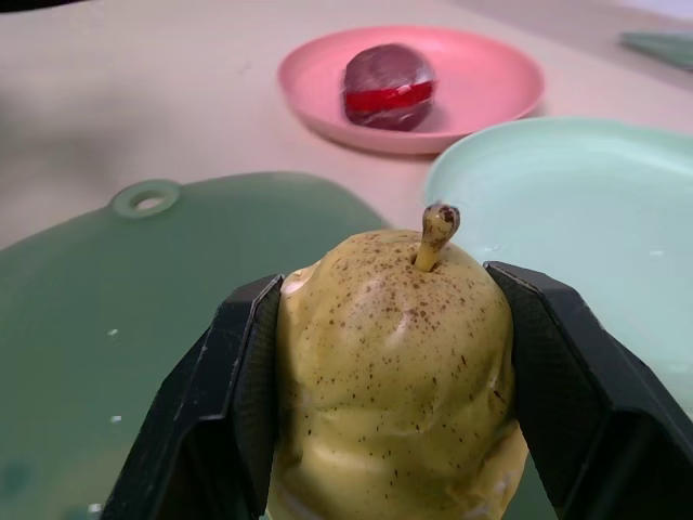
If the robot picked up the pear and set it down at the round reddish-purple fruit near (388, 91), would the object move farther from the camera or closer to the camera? farther
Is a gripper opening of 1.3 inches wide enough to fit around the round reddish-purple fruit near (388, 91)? nope
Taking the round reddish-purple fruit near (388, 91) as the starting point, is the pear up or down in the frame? down
